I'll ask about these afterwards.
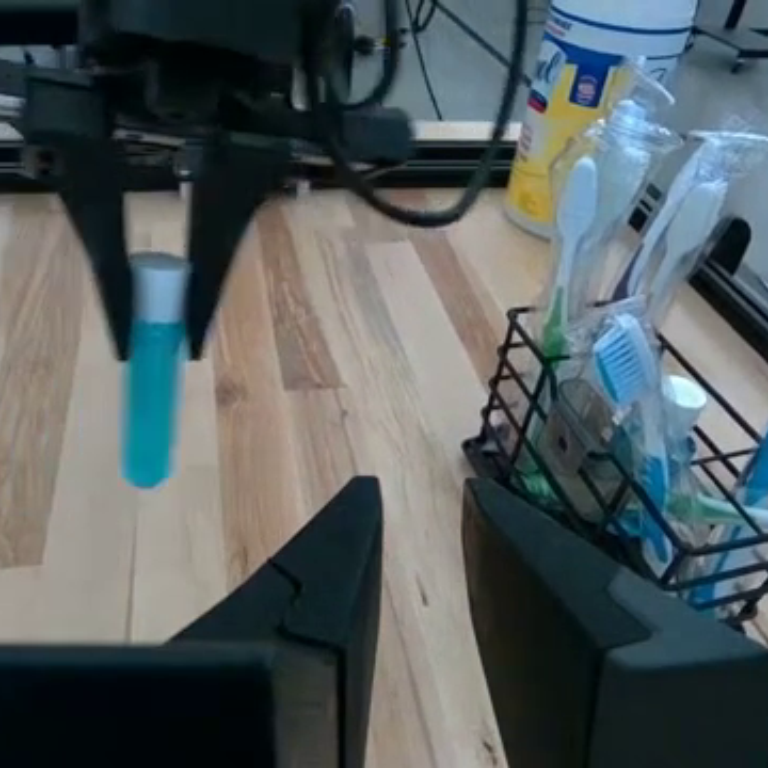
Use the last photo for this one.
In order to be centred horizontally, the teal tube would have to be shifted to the right.
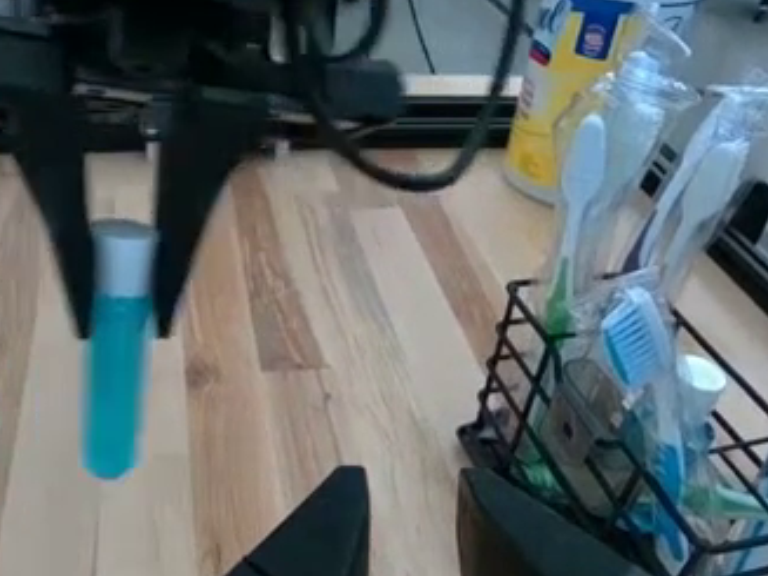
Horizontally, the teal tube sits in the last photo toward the left.
